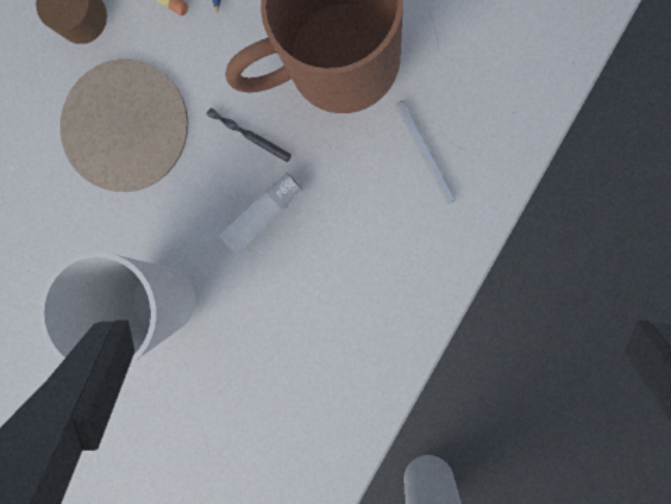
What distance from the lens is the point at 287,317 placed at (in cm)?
41.6

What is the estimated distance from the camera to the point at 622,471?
1038mm

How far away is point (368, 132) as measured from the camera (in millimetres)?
411

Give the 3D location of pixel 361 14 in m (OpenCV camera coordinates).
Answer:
(0.018, -0.166, 0.408)

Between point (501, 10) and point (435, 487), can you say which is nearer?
point (501, 10)

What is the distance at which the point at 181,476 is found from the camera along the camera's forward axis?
423 mm

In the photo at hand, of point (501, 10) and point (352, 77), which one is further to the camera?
point (501, 10)

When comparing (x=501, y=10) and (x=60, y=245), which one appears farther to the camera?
(x=60, y=245)

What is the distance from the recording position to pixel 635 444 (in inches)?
40.80

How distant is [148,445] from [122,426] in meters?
0.025

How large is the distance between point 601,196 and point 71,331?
95.1 centimetres

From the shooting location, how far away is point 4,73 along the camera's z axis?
0.437 metres

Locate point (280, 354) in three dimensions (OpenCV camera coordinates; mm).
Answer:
(-40, 74, 416)

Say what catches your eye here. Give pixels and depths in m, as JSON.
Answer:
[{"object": "cylinder", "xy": [74, 18], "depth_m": 0.404}, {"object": "coaster", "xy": [123, 125], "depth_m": 0.424}, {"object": "cup", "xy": [112, 298], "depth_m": 0.397}, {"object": "battery", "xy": [262, 213], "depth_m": 0.400}, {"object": "mug", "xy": [327, 46], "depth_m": 0.410}]

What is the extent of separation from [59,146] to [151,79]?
88 mm

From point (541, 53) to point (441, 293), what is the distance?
0.582ft

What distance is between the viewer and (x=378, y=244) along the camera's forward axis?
1.345 feet

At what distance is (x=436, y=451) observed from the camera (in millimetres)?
1069
